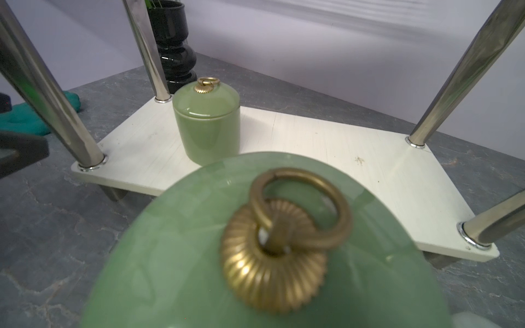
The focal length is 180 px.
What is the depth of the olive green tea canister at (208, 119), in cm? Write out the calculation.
Physical size ≈ 7.0 cm
Edge pixels: (178, 128), (239, 111)
Size in the image = sqrt((239 - 178)^2 + (128 - 111)^2) = 63 px
Distance from the camera = focal length * physical size / size in the image = 180 * 7.0 / 63 = 20.0 cm
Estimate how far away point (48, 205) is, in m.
0.26
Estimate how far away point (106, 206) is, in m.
0.26
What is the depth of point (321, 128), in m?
0.33
